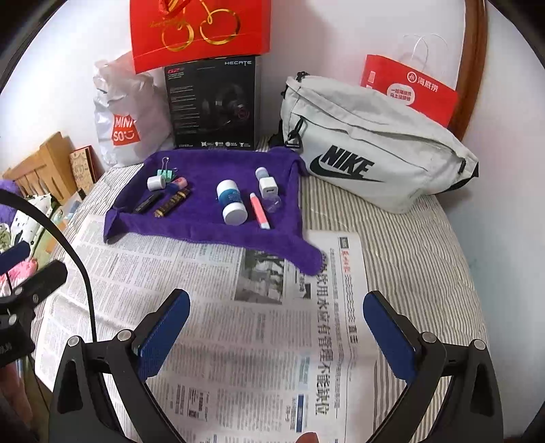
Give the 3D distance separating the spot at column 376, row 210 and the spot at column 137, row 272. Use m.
Approximately 0.427 metres.
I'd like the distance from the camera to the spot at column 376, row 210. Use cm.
Approximately 37.1 centimetres.
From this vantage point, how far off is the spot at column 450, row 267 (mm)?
Approximately 289 millimetres.
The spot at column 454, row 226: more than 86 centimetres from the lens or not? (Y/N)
N.
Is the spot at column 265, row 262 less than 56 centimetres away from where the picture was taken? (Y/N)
Y.
